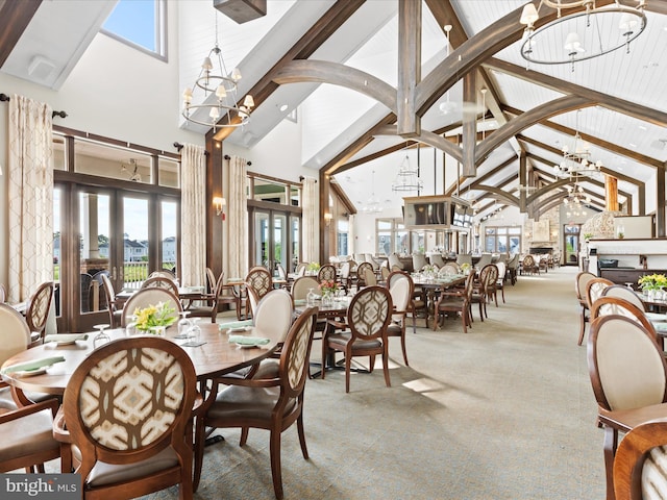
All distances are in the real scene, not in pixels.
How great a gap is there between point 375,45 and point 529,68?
349cm

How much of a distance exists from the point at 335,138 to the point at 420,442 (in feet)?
31.0

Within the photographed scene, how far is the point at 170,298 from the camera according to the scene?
3.43m

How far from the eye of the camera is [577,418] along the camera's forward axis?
3.05 meters

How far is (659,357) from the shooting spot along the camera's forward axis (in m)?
1.88

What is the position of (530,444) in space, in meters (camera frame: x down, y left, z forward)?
(1.28, -1.30, 2.65)

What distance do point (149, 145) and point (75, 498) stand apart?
21.8 feet

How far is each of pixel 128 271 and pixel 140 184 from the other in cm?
152

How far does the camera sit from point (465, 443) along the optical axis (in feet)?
8.71

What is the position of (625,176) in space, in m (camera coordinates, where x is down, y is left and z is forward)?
(-2.61, -10.40, 14.37)

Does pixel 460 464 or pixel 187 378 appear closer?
pixel 187 378

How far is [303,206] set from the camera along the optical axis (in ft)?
38.7

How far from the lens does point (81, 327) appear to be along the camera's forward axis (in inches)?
244

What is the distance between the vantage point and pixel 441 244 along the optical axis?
63.3ft

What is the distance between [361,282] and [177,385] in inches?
280

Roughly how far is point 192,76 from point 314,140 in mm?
4501

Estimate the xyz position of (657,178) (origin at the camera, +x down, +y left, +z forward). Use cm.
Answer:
(-197, -891, 1112)

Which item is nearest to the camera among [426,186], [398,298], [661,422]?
[661,422]

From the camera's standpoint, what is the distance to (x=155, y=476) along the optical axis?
1.59 m

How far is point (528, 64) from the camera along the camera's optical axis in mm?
8102

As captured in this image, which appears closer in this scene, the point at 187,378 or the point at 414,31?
the point at 187,378

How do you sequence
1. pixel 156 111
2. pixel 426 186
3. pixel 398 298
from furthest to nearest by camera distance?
pixel 426 186
pixel 156 111
pixel 398 298

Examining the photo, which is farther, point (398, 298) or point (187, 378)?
point (398, 298)
